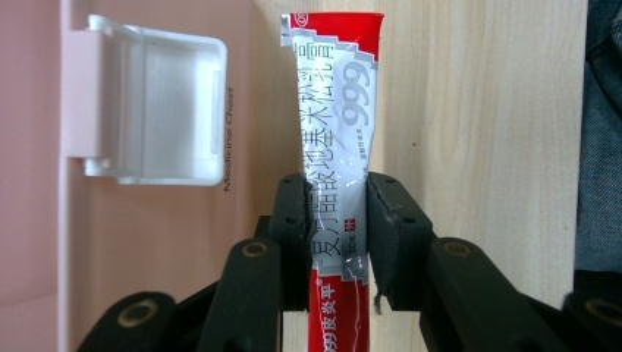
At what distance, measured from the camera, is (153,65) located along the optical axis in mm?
95

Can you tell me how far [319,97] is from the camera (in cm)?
8.4

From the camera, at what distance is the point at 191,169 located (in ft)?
0.324

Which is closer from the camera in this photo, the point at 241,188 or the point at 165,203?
the point at 165,203

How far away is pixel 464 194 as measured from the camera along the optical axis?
18.0cm

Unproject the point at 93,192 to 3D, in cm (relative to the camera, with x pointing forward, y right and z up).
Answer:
(8.5, -5.9, -0.4)

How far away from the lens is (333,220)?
3.45 inches

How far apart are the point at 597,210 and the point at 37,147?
390 millimetres

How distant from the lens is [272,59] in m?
0.203

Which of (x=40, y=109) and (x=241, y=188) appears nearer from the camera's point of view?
(x=241, y=188)

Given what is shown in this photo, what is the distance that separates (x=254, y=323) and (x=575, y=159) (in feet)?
0.637

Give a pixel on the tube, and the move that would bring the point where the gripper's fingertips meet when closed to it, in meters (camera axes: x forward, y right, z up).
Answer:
(333, 110), offset (-0.029, -0.003, 0.025)

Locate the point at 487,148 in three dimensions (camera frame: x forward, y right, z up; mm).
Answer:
(177, 99, 16)

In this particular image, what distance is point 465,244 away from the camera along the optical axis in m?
0.072

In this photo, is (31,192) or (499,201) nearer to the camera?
(499,201)

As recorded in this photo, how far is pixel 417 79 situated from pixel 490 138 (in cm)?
5.3

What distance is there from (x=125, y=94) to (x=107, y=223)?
1.45 inches

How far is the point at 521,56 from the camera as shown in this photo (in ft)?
0.568
